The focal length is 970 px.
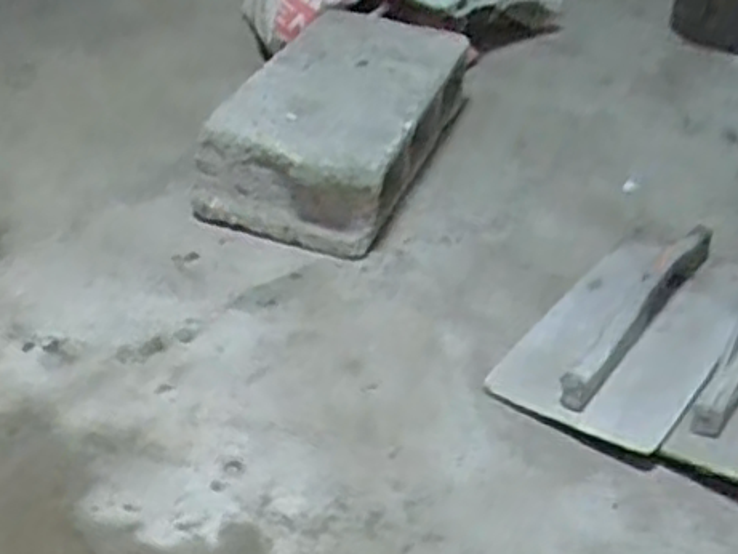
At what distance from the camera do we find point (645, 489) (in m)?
0.76

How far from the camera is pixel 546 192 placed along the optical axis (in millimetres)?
1120

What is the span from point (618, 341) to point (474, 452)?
172mm

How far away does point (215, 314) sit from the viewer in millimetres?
878

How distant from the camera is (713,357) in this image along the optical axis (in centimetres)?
85.0

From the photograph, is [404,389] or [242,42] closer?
[404,389]

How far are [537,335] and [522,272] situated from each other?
0.458ft

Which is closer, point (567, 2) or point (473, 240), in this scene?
point (473, 240)

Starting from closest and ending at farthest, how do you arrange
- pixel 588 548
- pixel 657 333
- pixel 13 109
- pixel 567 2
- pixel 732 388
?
1. pixel 588 548
2. pixel 732 388
3. pixel 657 333
4. pixel 13 109
5. pixel 567 2

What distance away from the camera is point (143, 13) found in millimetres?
1389

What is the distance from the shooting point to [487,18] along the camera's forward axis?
1492 millimetres

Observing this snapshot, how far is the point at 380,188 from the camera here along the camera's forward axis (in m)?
0.94

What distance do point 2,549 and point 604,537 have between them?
1.409ft

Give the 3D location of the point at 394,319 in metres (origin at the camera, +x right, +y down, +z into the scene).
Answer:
(0.024, 0.040, 0.924)

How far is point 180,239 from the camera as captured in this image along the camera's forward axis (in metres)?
0.97

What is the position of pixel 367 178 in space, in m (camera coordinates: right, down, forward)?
(-0.002, -0.094, 0.927)

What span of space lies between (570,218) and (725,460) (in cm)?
36.9

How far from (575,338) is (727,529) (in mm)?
199

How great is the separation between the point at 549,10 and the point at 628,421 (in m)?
1.05

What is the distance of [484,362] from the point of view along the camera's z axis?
0.86 meters

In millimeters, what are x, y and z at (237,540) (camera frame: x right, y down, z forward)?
(-94, 188, 687)

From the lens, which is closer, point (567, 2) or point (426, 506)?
point (426, 506)

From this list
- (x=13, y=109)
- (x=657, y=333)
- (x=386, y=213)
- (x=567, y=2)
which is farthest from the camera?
(x=567, y=2)
